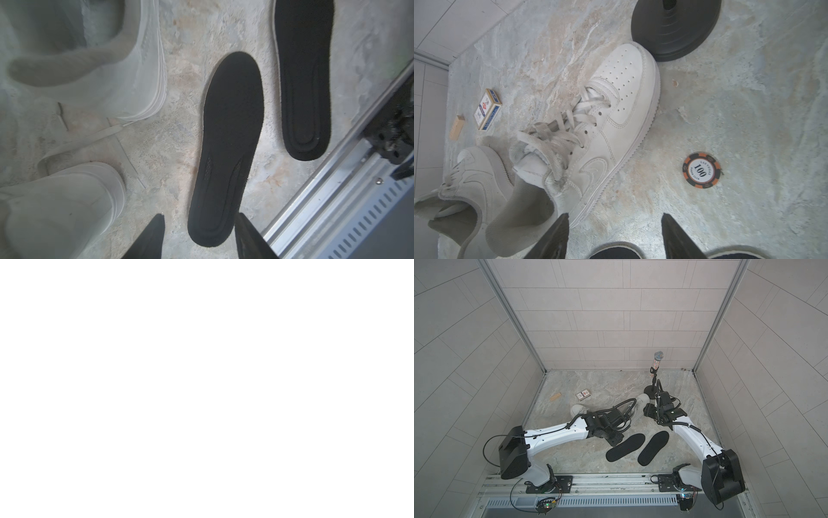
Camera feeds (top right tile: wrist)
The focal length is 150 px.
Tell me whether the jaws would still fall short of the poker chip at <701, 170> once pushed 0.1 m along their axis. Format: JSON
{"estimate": false}
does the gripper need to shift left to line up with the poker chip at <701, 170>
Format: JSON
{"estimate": false}
